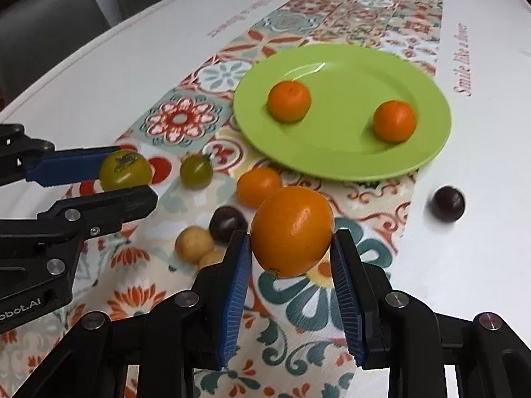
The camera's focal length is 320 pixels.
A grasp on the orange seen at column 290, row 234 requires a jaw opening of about 0.035 metres.
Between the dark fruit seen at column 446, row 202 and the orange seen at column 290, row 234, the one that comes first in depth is the orange.
